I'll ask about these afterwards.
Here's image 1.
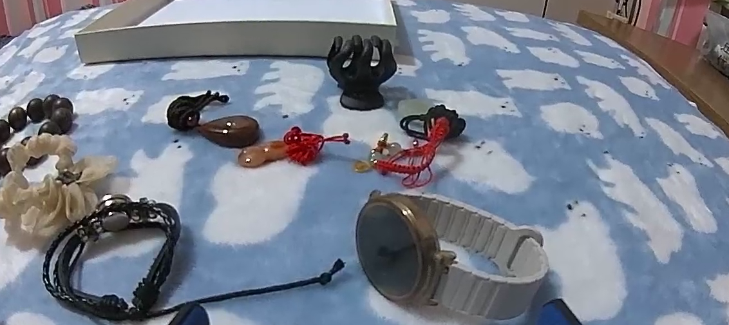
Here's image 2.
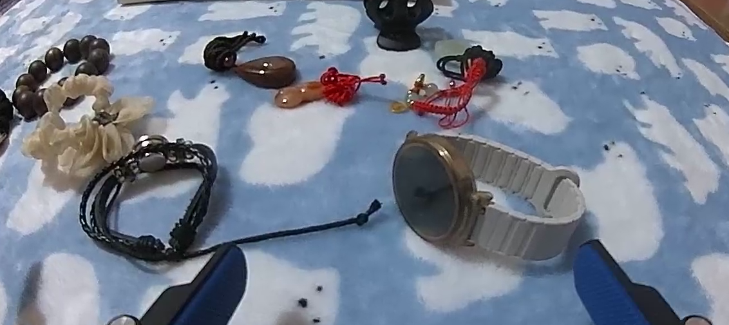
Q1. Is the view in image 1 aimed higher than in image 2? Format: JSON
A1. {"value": "yes"}

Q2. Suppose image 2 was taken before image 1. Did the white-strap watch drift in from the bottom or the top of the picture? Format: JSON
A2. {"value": "the top"}

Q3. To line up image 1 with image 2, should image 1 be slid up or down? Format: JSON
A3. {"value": "up"}

